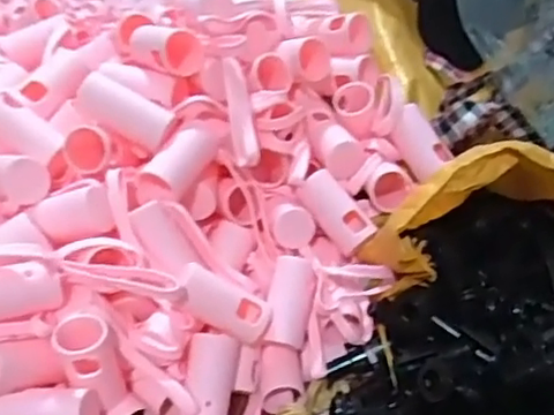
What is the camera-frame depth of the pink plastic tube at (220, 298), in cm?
46.5
